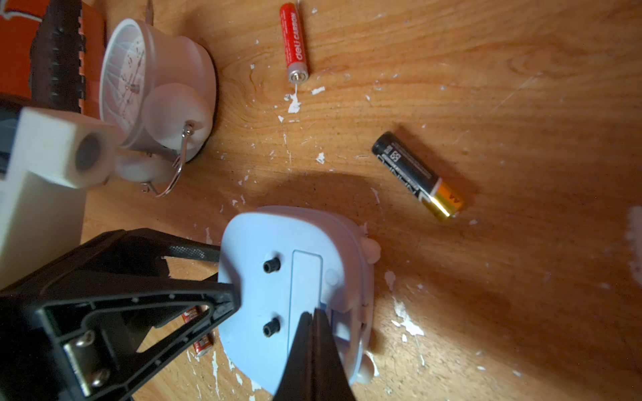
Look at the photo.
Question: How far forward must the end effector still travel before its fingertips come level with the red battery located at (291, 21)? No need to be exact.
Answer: Something like 12 cm.

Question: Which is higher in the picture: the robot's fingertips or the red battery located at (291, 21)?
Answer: In the picture, the red battery located at (291, 21) appears higher than the robot's fingertips.

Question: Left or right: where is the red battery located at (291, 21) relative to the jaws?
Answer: Left for the red battery located at (291, 21).

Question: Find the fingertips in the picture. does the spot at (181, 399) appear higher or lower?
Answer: The spot at (181, 399) is lower in the picture.

